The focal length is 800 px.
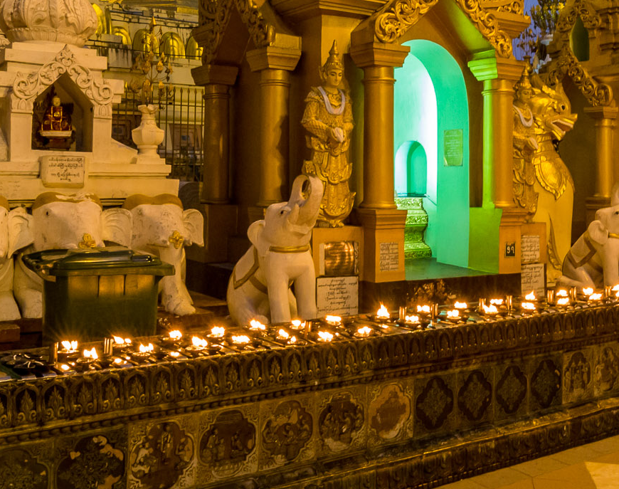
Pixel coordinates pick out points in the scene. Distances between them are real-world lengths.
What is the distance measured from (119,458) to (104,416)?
0.21m

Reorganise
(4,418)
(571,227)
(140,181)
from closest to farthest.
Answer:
1. (4,418)
2. (140,181)
3. (571,227)

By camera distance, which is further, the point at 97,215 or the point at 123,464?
the point at 97,215

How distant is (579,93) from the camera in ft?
39.1

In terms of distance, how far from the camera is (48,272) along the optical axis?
254 inches

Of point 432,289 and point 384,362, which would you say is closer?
point 384,362

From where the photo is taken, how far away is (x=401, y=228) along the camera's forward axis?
8574 mm

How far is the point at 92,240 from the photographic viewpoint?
24.5 feet

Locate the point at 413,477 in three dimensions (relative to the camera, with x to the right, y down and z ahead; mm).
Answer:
(610, 1308, 4741)

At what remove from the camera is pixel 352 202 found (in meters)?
8.52

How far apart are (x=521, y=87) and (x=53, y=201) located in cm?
555

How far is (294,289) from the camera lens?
7.67m

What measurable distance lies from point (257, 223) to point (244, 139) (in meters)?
2.58

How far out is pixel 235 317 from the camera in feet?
25.9

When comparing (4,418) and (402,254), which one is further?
(402,254)

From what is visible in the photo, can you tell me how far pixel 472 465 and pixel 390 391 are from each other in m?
0.79

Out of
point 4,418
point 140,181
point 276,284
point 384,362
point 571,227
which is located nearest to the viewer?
point 4,418

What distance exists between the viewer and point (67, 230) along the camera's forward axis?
7.53 meters

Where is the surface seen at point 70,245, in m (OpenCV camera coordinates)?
(-2.05, -0.03, 7.58)

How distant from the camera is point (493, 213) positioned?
9.12 m

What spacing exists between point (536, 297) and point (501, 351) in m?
1.13

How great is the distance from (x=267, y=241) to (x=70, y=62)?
2968 millimetres

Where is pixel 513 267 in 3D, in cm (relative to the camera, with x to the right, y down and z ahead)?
(238, 28, 922)
